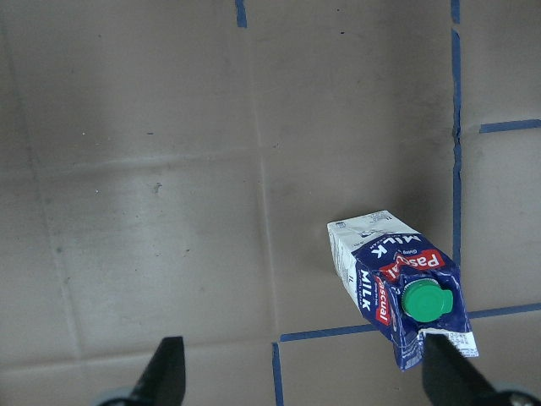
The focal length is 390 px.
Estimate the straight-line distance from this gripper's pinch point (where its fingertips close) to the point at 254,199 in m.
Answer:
0.31

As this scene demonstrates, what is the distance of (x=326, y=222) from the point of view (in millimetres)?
474

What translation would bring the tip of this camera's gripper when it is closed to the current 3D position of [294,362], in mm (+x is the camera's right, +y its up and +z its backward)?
(17, -148, -347)

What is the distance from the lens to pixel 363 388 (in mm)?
521

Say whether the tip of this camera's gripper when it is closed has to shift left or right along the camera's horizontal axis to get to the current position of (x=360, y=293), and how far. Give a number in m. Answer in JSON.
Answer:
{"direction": "right", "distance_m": 0.071}

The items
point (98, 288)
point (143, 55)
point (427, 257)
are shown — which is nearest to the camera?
point (427, 257)

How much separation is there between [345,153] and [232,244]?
17.2 cm

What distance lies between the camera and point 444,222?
48.2 cm

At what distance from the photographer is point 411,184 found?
0.47m

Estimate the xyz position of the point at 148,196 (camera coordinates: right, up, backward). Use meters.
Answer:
(-0.143, 0.007, -0.455)

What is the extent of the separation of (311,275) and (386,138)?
0.19m

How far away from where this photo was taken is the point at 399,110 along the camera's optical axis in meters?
0.45

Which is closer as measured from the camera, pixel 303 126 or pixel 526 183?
pixel 303 126

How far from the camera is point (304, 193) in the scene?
46.5 cm

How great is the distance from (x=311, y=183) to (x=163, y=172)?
172 millimetres

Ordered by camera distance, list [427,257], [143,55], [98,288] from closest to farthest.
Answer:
[427,257]
[143,55]
[98,288]

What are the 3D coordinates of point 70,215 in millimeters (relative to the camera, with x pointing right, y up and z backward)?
(-233, -14, -454)

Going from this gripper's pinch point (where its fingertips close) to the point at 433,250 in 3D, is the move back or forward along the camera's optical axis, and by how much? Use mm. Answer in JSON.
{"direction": "forward", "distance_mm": 163}

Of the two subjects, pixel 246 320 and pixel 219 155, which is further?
pixel 246 320

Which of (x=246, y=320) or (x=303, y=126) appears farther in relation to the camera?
(x=246, y=320)

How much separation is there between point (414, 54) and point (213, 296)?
0.37 metres

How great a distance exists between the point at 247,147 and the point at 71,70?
0.676 ft

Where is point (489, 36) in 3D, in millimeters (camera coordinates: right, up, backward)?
(246, 188, -442)

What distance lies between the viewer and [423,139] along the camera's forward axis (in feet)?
1.51

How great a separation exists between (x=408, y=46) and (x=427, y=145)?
114 mm

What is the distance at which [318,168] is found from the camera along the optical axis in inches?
18.10

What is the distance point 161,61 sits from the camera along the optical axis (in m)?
0.43
